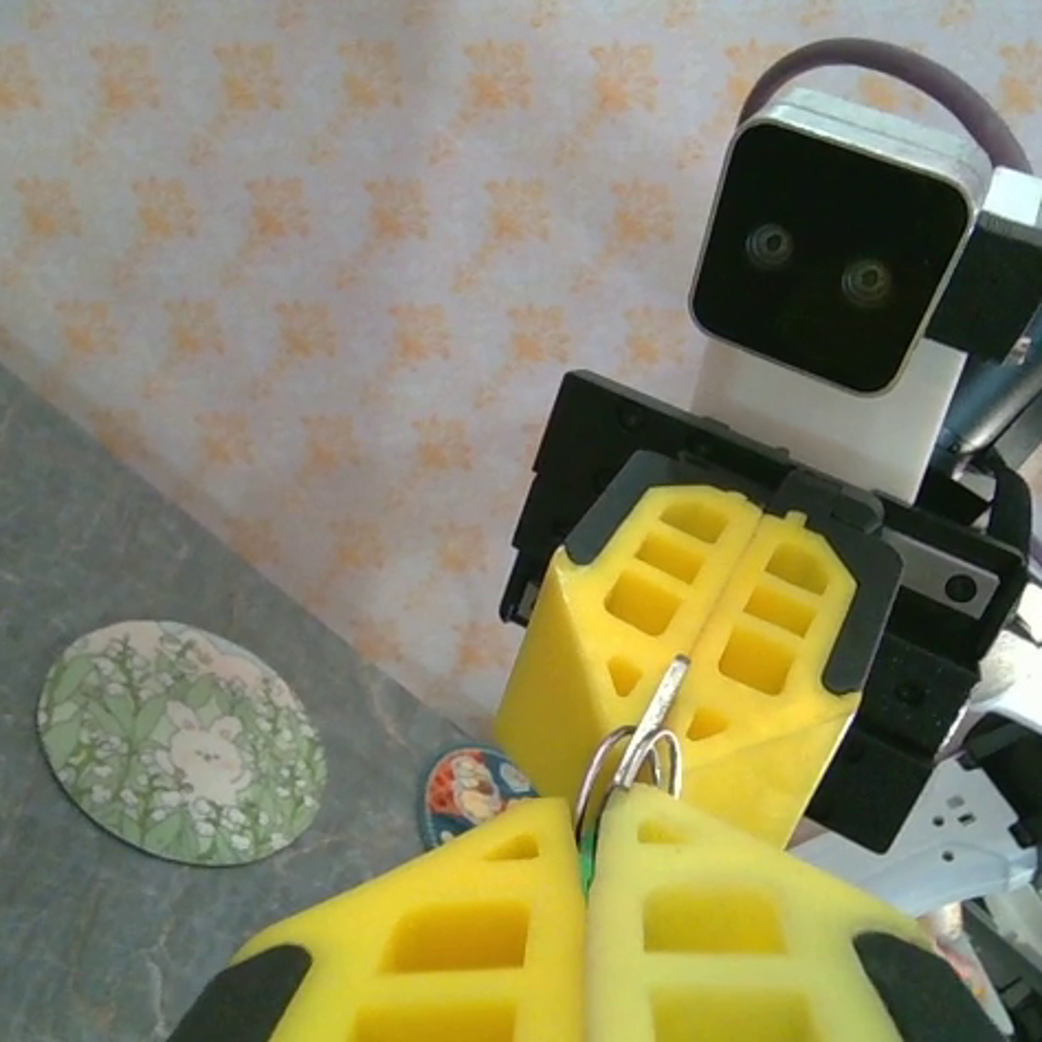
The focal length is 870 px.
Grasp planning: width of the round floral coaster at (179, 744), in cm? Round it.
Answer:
Around 18 cm.
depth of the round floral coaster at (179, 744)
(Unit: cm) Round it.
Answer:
Around 52 cm.
